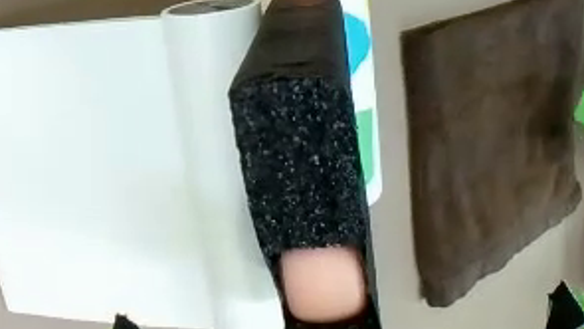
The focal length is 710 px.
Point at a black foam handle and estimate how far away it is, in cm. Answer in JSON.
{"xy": [307, 167], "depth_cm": 11.7}
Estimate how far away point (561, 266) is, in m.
0.514
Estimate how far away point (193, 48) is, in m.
0.173
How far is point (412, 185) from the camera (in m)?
0.376
